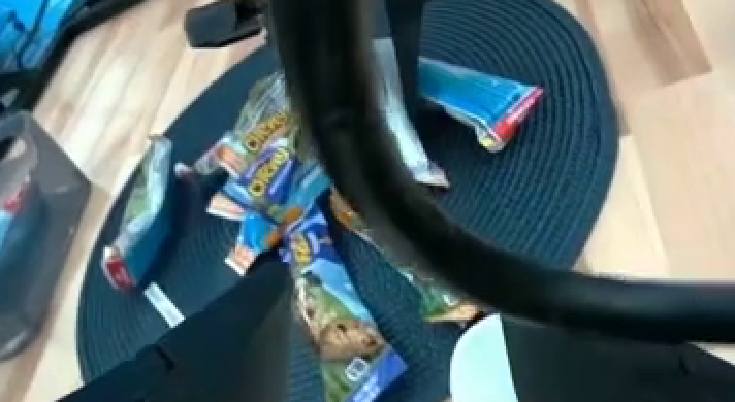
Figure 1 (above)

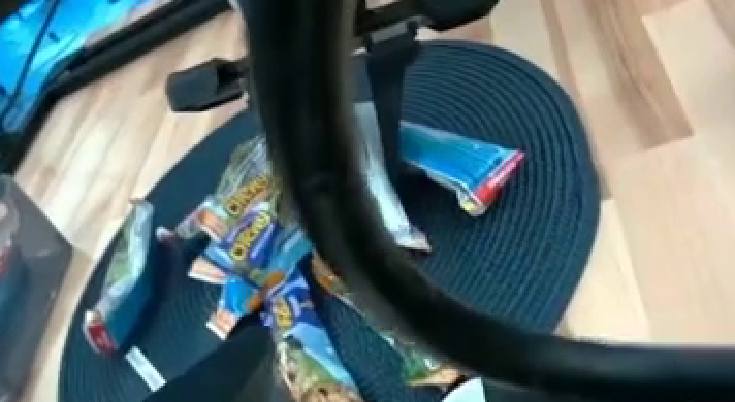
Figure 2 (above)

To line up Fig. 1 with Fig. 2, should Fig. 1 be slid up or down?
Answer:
down
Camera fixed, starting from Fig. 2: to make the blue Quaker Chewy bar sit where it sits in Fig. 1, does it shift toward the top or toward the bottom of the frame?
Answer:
toward the top
